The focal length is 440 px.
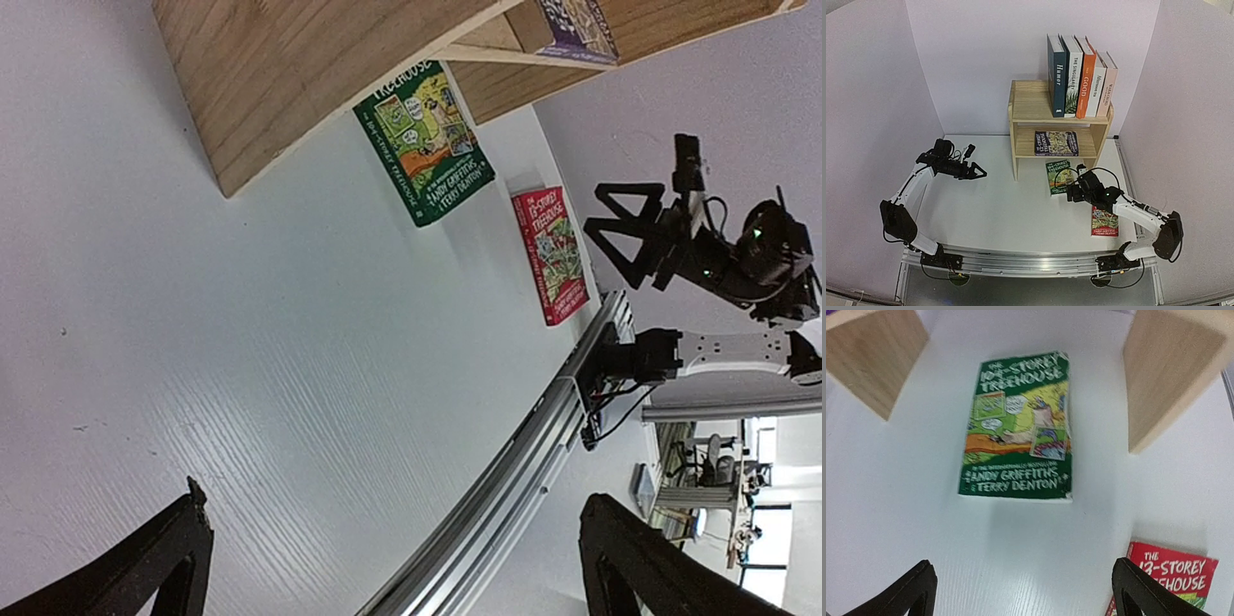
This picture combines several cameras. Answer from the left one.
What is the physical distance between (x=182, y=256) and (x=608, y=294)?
0.793 meters

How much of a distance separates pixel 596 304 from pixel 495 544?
0.492 m

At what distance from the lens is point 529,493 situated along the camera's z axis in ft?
1.699

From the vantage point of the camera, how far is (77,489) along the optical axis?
210mm

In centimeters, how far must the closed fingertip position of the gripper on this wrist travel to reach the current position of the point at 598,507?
4.7

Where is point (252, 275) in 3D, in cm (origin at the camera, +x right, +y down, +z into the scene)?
(-11.3, -2.0, 32.4)

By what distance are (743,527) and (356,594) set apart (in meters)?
3.588

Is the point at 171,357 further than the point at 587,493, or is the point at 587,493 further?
the point at 587,493

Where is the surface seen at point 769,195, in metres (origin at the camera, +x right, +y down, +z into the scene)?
(0.639, -0.184, 0.554)

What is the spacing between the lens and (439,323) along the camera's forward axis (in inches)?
18.07

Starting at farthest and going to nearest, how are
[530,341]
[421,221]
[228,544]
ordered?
[530,341]
[421,221]
[228,544]

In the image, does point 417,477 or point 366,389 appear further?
point 417,477

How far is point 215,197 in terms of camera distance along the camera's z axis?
0.309m

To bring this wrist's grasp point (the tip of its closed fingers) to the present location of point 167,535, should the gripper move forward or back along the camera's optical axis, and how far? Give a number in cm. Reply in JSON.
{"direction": "back", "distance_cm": 2.1}

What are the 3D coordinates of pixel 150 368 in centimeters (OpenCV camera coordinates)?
(-16.8, 4.6, 26.0)

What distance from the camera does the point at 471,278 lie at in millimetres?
509

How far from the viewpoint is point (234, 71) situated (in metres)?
0.245

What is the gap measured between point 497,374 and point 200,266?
36.5 cm

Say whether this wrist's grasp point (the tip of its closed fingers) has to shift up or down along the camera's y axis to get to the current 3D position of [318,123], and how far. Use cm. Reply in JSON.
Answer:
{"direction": "up", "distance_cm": 14.9}

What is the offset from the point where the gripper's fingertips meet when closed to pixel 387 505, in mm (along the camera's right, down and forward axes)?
(-11, 139, 286)

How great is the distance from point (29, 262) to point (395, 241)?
0.323 m

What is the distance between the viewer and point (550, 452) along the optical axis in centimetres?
56.8

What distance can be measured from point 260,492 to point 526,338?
402 mm

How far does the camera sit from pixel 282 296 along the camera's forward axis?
34.0 cm

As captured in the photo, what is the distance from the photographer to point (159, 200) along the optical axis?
0.278 meters

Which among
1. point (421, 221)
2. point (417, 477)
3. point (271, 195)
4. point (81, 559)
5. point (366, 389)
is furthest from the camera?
point (421, 221)

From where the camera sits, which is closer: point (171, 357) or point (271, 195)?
point (171, 357)
